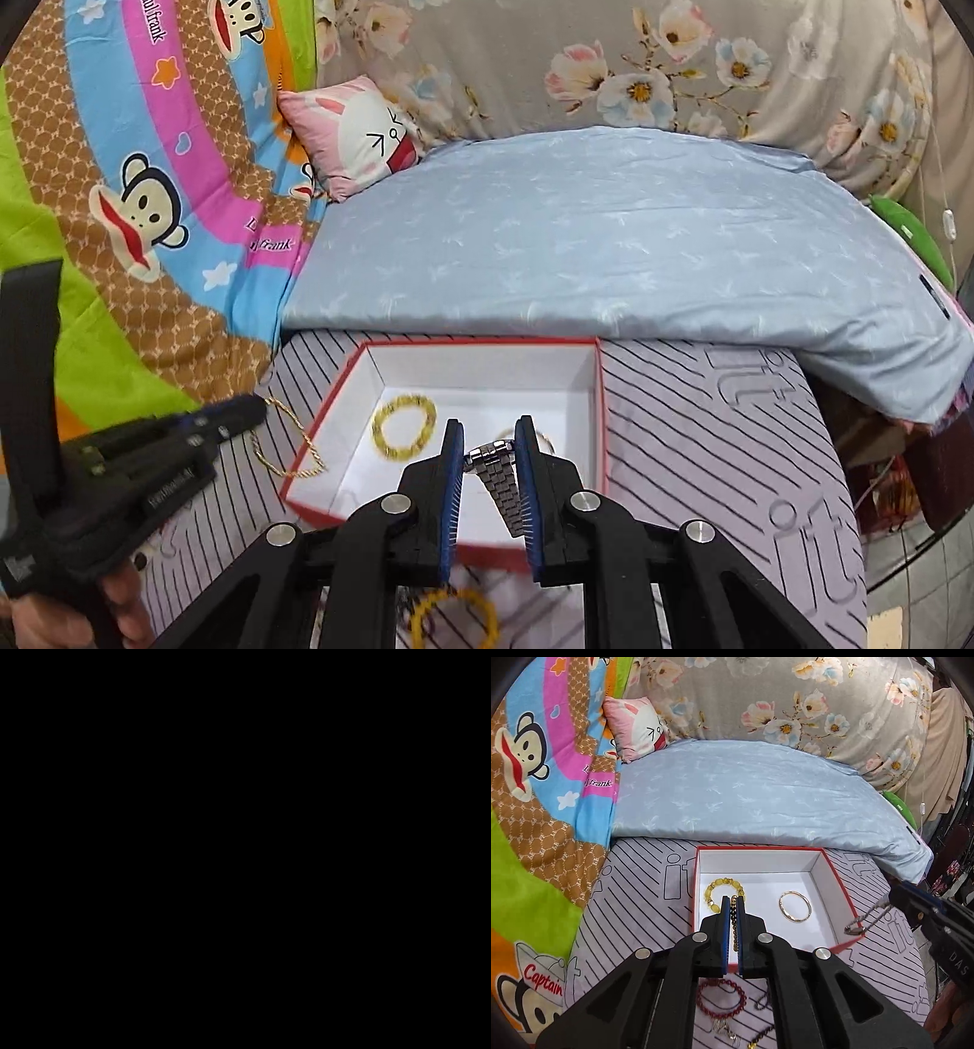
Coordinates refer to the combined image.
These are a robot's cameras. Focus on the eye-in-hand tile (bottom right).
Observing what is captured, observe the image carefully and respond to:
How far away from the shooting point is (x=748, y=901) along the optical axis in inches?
11.84

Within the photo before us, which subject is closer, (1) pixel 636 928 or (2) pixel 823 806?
(1) pixel 636 928

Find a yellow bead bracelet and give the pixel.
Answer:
[721, 889]

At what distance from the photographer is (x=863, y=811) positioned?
0.58 meters

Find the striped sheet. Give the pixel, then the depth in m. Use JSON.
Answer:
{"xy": [636, 898], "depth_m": 0.275}

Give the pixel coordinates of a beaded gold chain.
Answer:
(734, 928)

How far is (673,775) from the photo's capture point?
1.813 ft

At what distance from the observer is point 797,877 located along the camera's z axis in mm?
349

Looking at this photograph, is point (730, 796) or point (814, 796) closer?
point (730, 796)

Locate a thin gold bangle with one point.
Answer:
(794, 906)

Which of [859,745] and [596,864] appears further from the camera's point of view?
[859,745]

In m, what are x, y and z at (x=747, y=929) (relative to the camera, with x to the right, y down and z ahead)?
(0.007, 0.035, 0.079)

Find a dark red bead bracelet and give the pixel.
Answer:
(721, 997)

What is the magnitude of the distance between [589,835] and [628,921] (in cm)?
22.2

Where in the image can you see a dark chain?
(762, 1001)

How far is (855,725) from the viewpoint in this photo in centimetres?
74.0

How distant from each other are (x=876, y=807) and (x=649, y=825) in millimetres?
918

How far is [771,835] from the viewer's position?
1.263 feet

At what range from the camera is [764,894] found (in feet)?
1.02

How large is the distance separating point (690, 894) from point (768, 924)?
13.6 cm

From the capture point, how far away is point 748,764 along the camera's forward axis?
71.0 cm

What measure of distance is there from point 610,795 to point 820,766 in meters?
1.01

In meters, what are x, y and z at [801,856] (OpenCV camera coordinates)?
(0.129, 0.007, 0.330)
